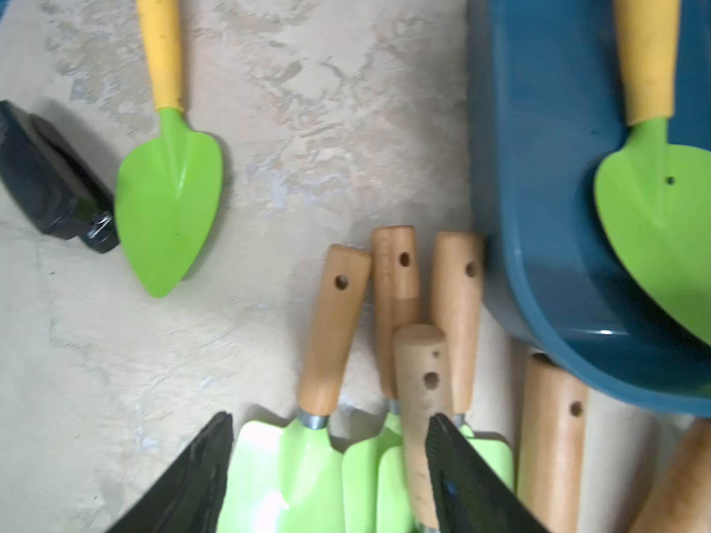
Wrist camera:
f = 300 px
[request] How far does the camera sit from the point at column 637, row 57?
[reply] 16 cm
[request] Depth check: which is nearer the camera, the point at column 457, row 391 or the point at column 297, row 91?
[reply] The point at column 457, row 391
[request] Taking the point at column 433, row 434 as the reference, how far behind it is the point at column 600, row 280 in depth?
[reply] 8 cm
[request] Compute the depth of the point at column 323, row 478 in camera coordinates.
[reply] 16 cm
[request] How far away does the point at column 13, row 276 sit from the point where this was shot?
[reply] 18 cm
